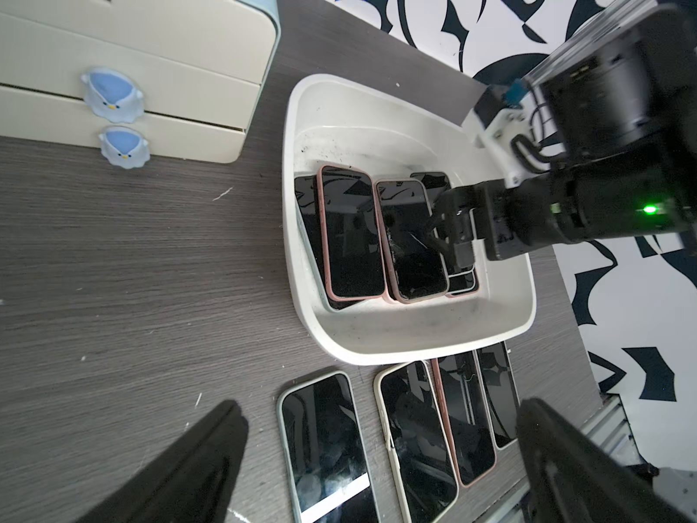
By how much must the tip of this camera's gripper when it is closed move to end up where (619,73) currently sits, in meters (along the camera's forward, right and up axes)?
(0.043, 0.135, 0.141)

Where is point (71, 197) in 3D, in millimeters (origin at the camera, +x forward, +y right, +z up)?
(245, -211, 47)

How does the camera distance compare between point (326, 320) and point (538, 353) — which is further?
point (538, 353)

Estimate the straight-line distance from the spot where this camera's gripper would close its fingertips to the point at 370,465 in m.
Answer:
0.251

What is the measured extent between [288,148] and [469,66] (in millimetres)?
615

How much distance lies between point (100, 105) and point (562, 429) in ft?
0.923

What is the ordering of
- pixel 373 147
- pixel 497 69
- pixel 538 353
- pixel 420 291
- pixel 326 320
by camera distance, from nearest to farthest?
pixel 326 320
pixel 420 291
pixel 373 147
pixel 538 353
pixel 497 69

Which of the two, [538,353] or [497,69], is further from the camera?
[497,69]

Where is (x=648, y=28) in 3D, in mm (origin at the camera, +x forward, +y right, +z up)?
(130, 152, 110)

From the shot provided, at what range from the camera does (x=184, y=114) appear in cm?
23.8

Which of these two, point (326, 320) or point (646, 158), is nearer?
point (646, 158)

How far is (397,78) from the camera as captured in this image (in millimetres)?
496

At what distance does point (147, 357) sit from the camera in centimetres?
24.1

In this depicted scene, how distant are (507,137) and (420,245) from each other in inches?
6.22

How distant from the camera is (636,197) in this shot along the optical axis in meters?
0.160

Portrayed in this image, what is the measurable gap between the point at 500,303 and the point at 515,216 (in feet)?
0.742

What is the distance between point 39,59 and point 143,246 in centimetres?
12.4

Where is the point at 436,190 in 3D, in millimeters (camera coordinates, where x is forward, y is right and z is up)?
(408, 128, 97)

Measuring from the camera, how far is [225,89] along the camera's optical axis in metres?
0.221

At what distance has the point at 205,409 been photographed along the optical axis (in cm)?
24.9

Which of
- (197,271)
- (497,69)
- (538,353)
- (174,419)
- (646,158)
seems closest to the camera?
(646,158)

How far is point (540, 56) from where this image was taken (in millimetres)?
640

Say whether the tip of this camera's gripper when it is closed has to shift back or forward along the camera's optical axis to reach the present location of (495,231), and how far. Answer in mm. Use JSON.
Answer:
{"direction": "forward", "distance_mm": 138}

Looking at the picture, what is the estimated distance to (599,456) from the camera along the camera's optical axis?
2.55 inches

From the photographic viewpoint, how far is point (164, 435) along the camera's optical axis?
0.767 ft

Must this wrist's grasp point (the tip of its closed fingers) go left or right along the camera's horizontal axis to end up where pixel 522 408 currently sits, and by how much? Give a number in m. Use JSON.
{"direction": "right", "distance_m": 0.049}

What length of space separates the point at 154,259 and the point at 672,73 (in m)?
0.361
